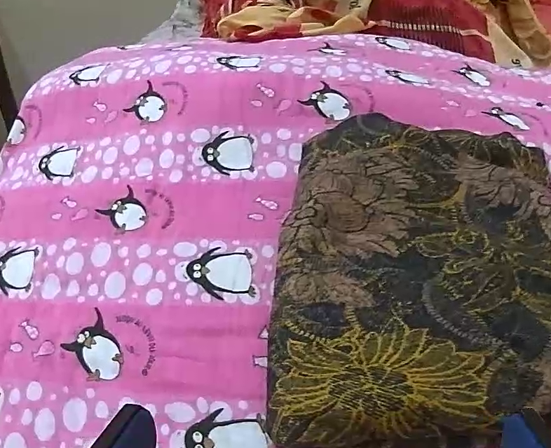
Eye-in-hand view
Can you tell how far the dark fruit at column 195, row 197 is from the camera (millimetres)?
Not in view
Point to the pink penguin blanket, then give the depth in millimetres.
column 125, row 274, 322 mm
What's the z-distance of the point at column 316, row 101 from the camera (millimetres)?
424 mm
